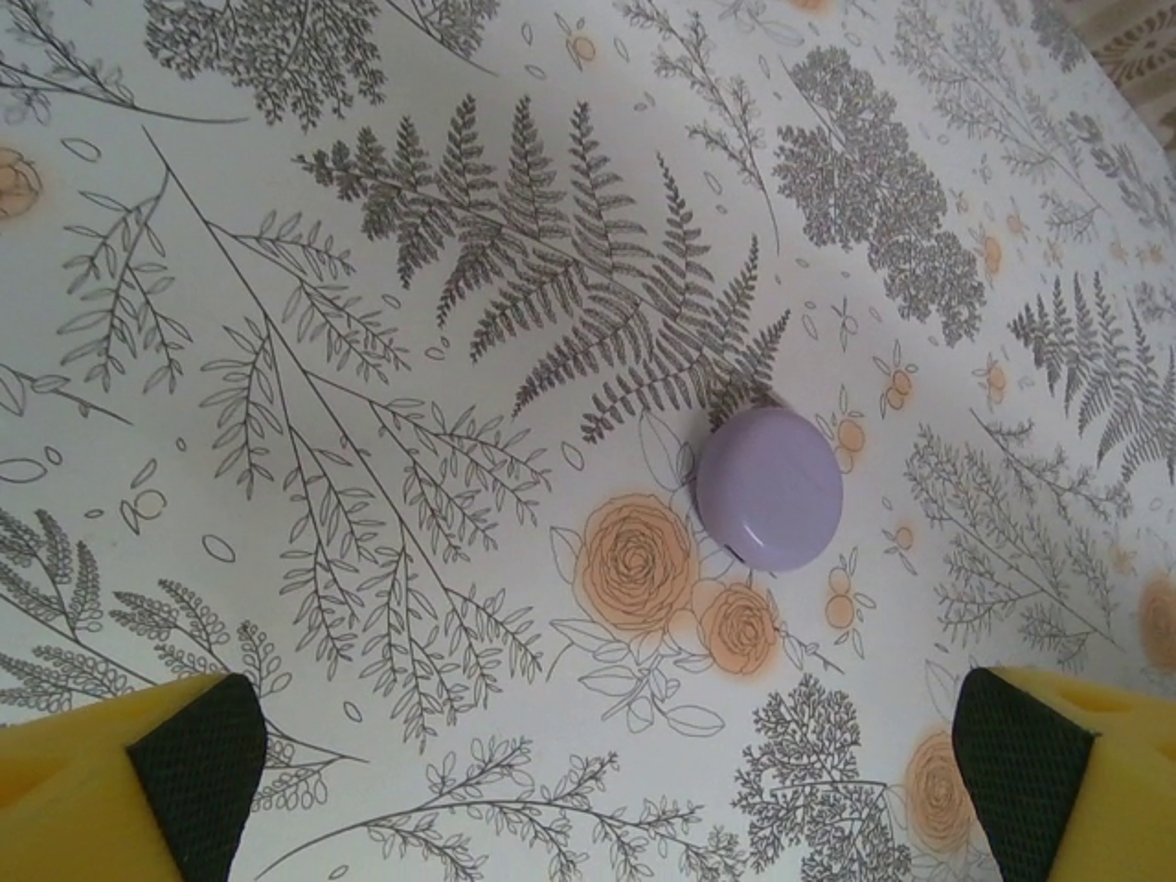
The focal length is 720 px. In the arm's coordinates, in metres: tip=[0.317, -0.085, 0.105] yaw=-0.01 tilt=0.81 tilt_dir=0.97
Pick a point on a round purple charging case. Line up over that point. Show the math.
Round purple charging case: pixel (768, 476)
Going straight down, the gripper lands at: (414, 652)
Error right in the picture ≈ 0.095 m
Error up in the picture ≈ 0.045 m
Picture right, in the arm's axes = (cos(yaw), sin(yaw)) = (cos(-0.01), sin(-0.01)) = (1.000, -0.010)
Picture up, in the arm's axes = (-sin(yaw), cos(yaw)) = (0.010, 1.000)
Move = error right × picture right + error up × picture up = 0.095 × (1.000, -0.010) + 0.045 × (0.010, 1.000) = (0.095, 0.044) m
Target = tip + move = (0.317, -0.085) + (0.095, 0.044) = (0.412, -0.041) m
Length of the move = √(0.095² + 0.044²) = 0.105 m
Lined up to begin with (within 0.02 m)? 0.105 ≥ 0.02, so no
